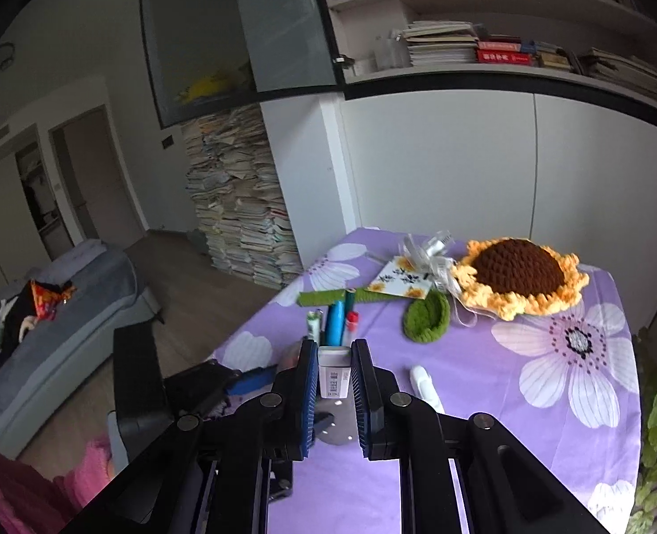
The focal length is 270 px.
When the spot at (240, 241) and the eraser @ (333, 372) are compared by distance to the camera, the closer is the eraser @ (333, 372).
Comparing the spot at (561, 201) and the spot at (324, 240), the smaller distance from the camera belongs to the spot at (561, 201).
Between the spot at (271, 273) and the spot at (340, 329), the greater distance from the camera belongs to the spot at (271, 273).
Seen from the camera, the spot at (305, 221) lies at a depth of 93.0 centimetres.
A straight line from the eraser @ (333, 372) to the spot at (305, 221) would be 83.4 centimetres long.
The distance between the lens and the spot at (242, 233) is 136.6 centimetres.
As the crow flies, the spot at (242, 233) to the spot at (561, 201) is 134.7 centimetres.
